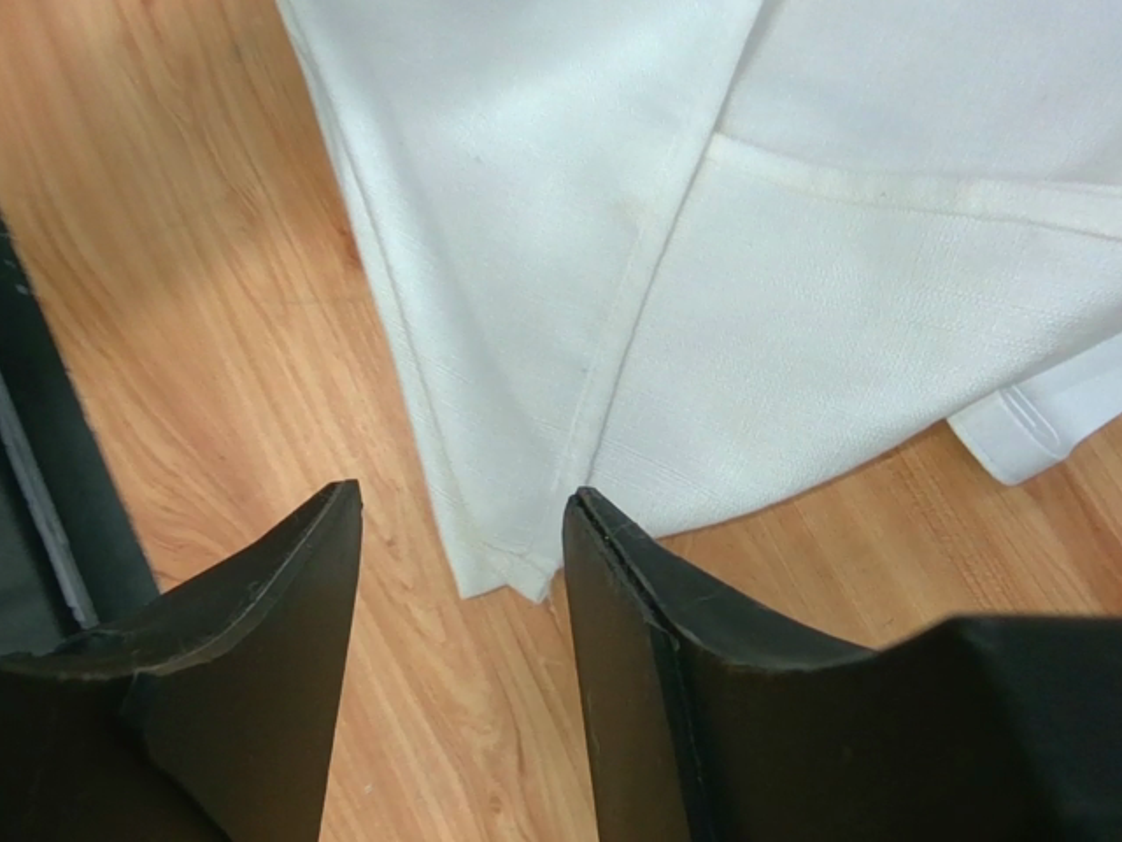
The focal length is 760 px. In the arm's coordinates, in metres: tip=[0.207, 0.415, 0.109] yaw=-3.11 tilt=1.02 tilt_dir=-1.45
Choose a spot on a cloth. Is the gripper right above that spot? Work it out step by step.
Cloth: pixel (752, 223)
Spot straight below the gripper: (506, 508)
Offset right in the image ≈ 0.080 m
Offset up in the image ≈ 0.089 m
Image right, in the arm's axes = (cos(yaw), sin(yaw)) = (cos(-3.11), sin(-3.11)) = (-1.000, -0.032)
Image up, in the arm's axes = (-sin(yaw), cos(yaw)) = (0.032, -1.000)
Move = offset right × image right + offset up × image up = 0.080 × (-1.000, -0.032) + 0.089 × (0.032, -1.000) = (-0.077, -0.092) m
New position = tip + move = (0.207, 0.415) + (-0.077, -0.092) = (0.130, 0.323) m
Distance to move = √((-0.077)² + (-0.092)²) = 0.120 m
Lined up (within 0.02 m)? 0.120 ≥ 0.02, so no
